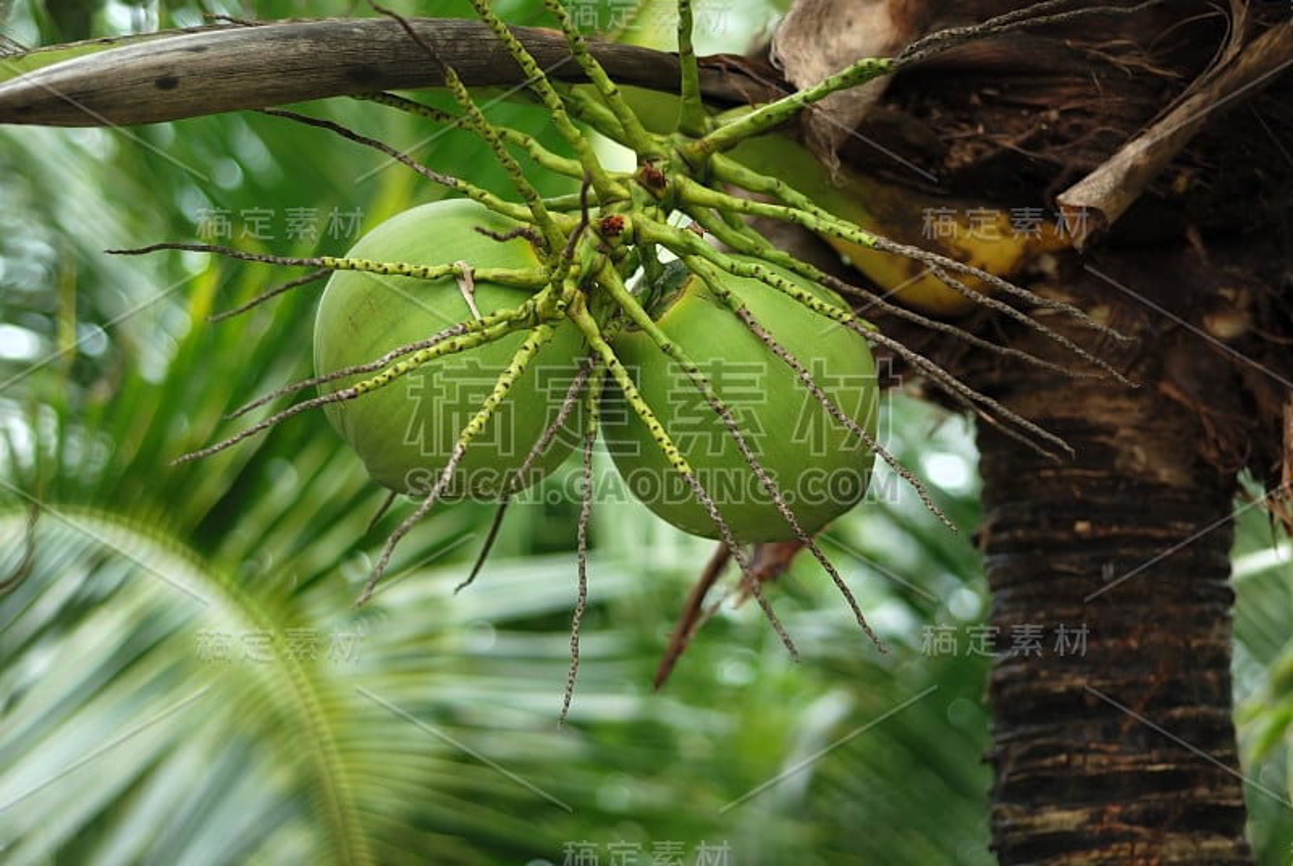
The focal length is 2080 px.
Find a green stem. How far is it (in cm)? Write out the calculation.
Location: (783, 109)
Endpoints: (684, 155), (891, 60)
Size in pixels = √((891 − 684)² + (155 − 60)²) = 228 px
Physical size ≈ 15.8 cm
Depth = focal length × physical size / size in pixels = 2080 × 15.8 / 228 = 144.1 cm
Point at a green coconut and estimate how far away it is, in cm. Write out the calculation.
Location: (443, 383)
Endpoints: (398, 215), (485, 496)
Size in pixels = √((485 − 398)² + (496 − 215)²) = 294 px
Physical size ≈ 19.8 cm
Depth = focal length × physical size / size in pixels = 2080 × 19.8 / 294 = 140.1 cm
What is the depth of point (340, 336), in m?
1.42
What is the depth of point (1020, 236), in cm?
166.5
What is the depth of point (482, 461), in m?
1.40
